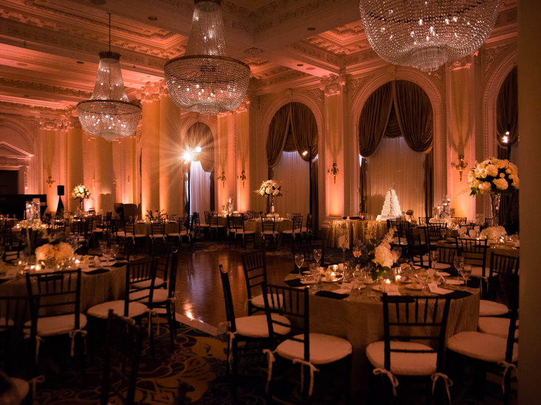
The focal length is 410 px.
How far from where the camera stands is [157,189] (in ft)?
44.6

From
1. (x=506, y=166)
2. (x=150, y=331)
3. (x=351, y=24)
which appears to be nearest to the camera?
(x=150, y=331)

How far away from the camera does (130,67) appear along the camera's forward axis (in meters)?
11.7

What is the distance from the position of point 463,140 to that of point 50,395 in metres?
9.90

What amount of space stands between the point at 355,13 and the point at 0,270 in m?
7.60

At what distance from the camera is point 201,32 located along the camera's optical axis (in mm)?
5343

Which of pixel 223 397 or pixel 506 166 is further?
pixel 506 166

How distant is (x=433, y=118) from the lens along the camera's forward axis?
1085 cm

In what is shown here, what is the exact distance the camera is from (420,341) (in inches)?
121

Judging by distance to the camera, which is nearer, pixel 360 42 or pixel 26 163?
pixel 360 42

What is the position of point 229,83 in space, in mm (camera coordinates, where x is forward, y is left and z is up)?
(5661, 568, 1647)

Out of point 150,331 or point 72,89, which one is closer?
point 150,331

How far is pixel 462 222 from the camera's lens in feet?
32.0

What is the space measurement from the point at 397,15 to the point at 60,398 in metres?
4.68

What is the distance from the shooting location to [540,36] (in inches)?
62.9

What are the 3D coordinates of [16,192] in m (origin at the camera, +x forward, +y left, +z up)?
(18.20, 11.27, 0.43)

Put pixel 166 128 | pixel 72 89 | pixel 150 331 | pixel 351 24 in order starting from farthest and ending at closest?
pixel 72 89
pixel 166 128
pixel 351 24
pixel 150 331

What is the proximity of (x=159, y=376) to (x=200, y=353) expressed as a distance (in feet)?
1.92

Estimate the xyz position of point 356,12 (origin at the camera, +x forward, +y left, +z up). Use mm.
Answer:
(8299, -1741, 3834)

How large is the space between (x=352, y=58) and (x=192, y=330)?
9.81 metres

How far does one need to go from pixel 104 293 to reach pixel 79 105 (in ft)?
16.0

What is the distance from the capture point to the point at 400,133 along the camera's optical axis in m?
11.7

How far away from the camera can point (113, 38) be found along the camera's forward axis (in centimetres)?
1095
